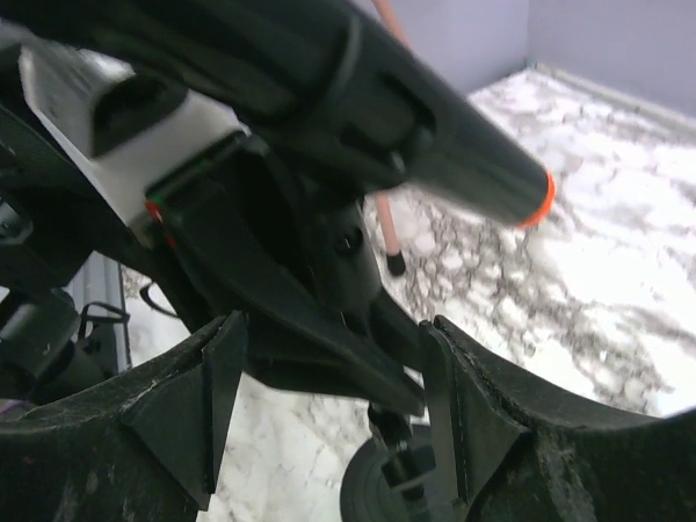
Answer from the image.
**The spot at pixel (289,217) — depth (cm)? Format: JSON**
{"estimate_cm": 17.4}

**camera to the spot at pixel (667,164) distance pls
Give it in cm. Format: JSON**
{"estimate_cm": 52.7}

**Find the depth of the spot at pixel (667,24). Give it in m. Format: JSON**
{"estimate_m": 0.565}

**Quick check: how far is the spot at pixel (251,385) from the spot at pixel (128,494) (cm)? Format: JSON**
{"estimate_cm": 38.0}

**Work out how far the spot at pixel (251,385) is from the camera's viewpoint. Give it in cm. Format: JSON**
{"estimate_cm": 43.9}

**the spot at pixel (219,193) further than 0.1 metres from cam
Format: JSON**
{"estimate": true}

